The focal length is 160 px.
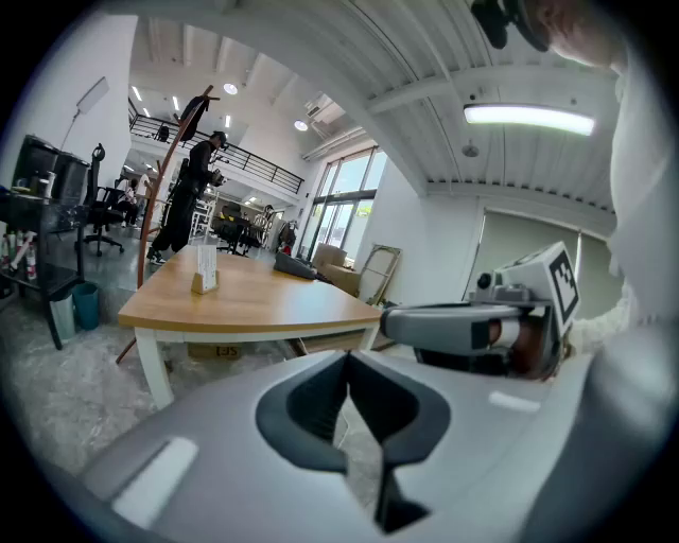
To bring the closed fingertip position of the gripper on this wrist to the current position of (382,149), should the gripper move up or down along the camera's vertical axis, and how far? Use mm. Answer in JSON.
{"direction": "up", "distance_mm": 1816}

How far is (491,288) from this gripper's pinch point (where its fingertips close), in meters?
0.152

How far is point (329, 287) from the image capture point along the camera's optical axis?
1.075 metres

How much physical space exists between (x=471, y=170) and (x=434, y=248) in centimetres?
144.3

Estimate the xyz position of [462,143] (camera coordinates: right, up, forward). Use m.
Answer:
(1.563, 1.677, 1.468)

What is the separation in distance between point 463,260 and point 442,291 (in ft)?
1.987

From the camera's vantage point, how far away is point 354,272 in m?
3.393

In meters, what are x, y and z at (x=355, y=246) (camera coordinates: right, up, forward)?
(0.362, 0.676, 4.313)

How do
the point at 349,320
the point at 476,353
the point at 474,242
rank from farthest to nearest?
the point at 474,242, the point at 349,320, the point at 476,353

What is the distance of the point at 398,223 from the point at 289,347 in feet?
9.560

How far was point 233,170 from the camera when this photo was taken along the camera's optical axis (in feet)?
15.119

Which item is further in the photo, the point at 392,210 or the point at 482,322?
the point at 392,210

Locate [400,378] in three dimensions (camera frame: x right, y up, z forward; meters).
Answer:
(0.028, -0.052, 0.067)

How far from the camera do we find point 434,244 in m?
2.564

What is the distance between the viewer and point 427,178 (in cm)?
259.4

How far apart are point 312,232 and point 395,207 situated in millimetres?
3424

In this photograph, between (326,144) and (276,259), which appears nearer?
(276,259)

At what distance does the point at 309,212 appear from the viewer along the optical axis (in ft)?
19.842

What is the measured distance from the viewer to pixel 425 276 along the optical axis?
2581mm

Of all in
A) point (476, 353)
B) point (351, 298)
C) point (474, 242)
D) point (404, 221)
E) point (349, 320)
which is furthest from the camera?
point (404, 221)

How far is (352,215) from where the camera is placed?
4.611 metres

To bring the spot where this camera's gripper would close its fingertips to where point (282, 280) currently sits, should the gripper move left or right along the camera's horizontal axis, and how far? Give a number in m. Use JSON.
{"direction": "left", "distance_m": 0.341}

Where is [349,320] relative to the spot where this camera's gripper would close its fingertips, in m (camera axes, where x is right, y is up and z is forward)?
(0.019, -0.142, 0.504)

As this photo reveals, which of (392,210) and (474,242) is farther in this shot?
(392,210)

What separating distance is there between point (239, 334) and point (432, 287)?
2.773 metres

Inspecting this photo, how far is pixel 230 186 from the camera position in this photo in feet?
16.062

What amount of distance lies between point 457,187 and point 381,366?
3.375 metres
